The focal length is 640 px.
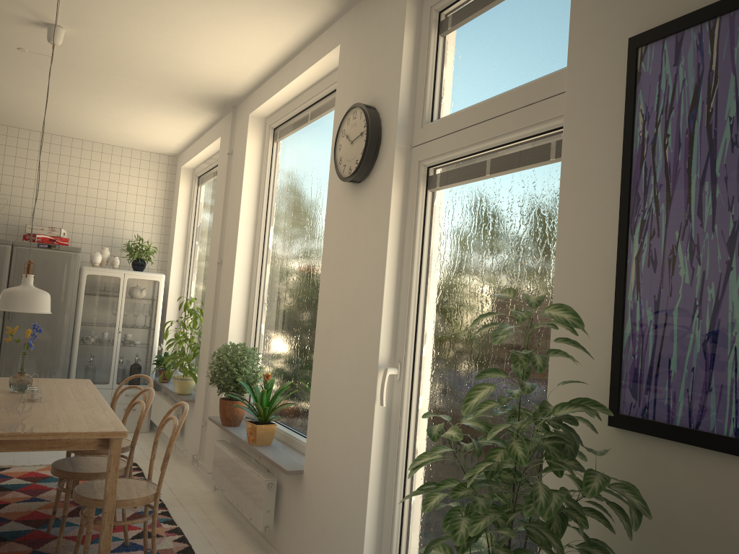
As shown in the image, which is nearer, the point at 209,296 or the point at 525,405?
the point at 525,405

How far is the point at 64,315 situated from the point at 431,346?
462 centimetres

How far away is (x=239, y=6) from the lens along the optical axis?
3.37 meters

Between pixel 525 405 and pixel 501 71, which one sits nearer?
pixel 525 405

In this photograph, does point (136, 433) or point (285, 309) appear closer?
point (136, 433)

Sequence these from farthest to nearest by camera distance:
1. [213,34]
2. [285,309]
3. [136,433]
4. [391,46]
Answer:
[285,309]
[213,34]
[136,433]
[391,46]

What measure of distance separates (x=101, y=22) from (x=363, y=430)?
2.79m

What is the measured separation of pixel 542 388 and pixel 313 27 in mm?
2470

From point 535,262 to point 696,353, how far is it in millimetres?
725

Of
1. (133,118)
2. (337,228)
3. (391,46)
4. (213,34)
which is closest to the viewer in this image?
(391,46)

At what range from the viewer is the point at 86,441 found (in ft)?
9.09

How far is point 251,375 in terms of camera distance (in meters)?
4.35

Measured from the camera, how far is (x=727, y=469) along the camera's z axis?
4.41ft

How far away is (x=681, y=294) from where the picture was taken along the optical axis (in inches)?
57.4

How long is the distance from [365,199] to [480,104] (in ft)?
2.50

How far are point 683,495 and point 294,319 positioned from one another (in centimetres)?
284

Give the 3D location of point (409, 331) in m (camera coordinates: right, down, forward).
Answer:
(0.17, 0.25, 2.66)

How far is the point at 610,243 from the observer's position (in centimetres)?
167

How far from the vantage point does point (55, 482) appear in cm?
443

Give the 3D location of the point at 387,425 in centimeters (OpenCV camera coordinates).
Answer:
(8, 64, 270)

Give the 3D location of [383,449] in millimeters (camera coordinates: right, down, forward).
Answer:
(59, 742, 2684)

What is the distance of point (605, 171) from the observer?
67.4 inches

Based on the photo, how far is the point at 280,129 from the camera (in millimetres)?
4627
